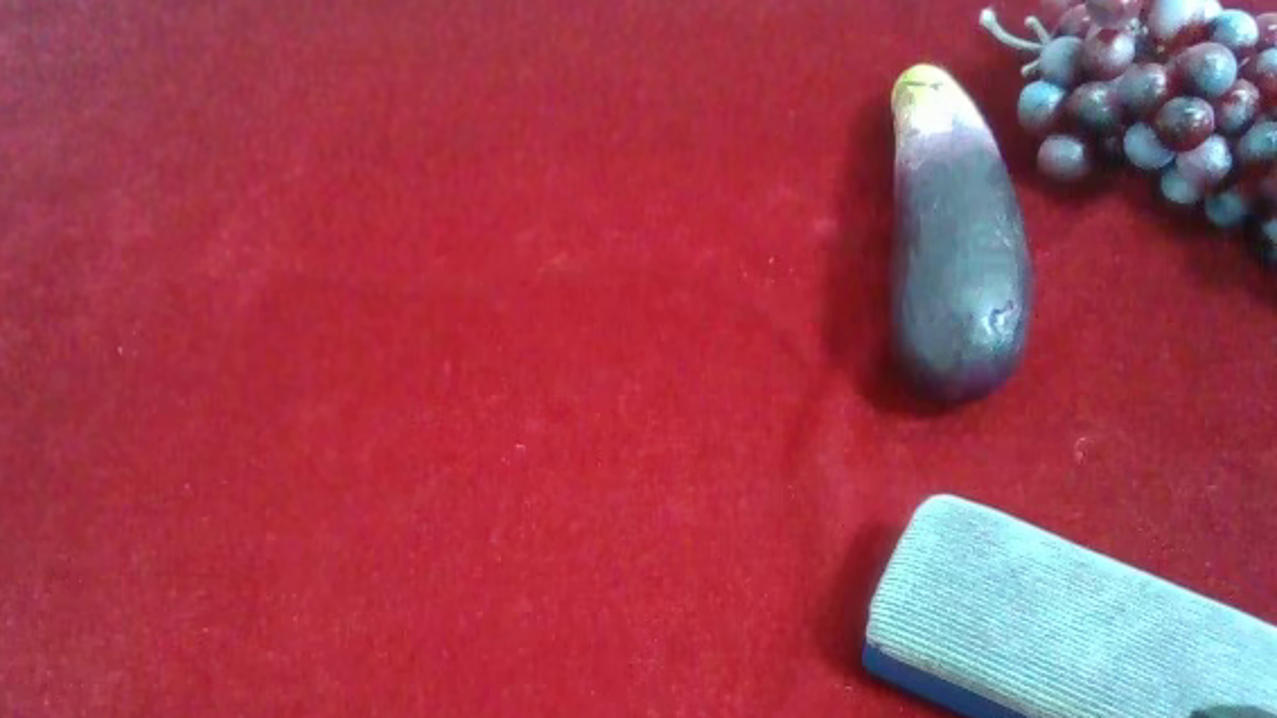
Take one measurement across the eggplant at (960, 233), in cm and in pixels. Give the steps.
Physical size ≈ 4.0 cm
Opposite edges: (893, 235), (1022, 233)
Size in the image = √((1022 - 893)² + (235 - 233)²) = 129 px
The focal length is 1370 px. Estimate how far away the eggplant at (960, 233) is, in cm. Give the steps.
Depth = focal length · physical size / size in the image = 1370 · 4.0 / 129 = 42.5 cm
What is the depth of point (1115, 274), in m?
0.485
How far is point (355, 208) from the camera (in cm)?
50.6
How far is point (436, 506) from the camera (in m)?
0.435
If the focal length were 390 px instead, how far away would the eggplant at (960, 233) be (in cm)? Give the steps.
Depth = focal length · physical size / size in the image = 390 · 4.0 / 129 = 12.1 cm
